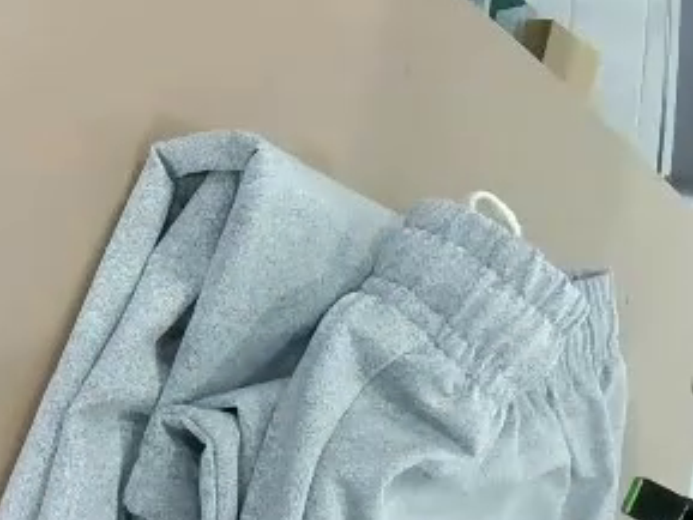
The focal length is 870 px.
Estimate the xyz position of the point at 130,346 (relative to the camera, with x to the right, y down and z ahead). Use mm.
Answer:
(-55, 22, 217)

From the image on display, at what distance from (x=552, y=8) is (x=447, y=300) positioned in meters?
1.75

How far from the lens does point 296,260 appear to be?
238 mm

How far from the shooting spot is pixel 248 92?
254mm

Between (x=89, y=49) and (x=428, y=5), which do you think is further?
(x=428, y=5)

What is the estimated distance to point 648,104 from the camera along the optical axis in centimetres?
172.9

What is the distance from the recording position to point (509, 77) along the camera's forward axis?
389 mm

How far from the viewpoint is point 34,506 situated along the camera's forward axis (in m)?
0.20

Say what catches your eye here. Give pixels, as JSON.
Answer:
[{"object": "gathered elastic waistband", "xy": [511, 295]}]

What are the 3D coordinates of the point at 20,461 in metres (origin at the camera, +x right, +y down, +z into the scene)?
(-0.080, 0.049, 0.199)

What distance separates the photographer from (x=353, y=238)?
0.829 ft

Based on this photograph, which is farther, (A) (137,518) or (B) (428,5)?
(B) (428,5)

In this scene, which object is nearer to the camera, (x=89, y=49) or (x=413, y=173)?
(x=89, y=49)

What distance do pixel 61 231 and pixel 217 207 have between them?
4.4 centimetres

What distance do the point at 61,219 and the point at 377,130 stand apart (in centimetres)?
13.6

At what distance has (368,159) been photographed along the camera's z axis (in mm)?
305

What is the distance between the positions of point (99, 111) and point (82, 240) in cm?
3.3

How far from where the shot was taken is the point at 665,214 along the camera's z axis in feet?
1.98
